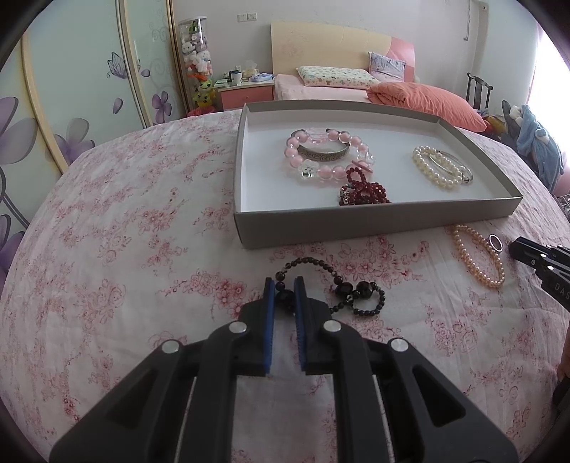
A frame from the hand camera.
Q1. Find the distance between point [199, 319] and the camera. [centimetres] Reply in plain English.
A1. Measured from the camera, point [199, 319] is 11.8 centimeters away.

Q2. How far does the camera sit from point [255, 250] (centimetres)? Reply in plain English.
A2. Seen from the camera, point [255, 250] lies at a depth of 14.9 centimeters.

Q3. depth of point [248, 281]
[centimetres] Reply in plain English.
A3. Along the camera's viewing axis, point [248, 281] is 13.4 centimeters out.

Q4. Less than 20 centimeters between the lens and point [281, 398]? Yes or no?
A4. yes

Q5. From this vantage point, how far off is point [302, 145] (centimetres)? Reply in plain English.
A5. From the viewpoint of this photo, point [302, 145] is 21.6 centimeters away.

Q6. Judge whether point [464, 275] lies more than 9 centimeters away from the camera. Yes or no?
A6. yes

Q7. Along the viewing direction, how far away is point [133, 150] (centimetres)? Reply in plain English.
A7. From the lens, point [133, 150] is about 26.6 centimeters away.

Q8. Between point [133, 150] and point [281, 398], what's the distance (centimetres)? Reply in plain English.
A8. The estimated distance from point [281, 398] to point [133, 150] is 36.4 centimeters.

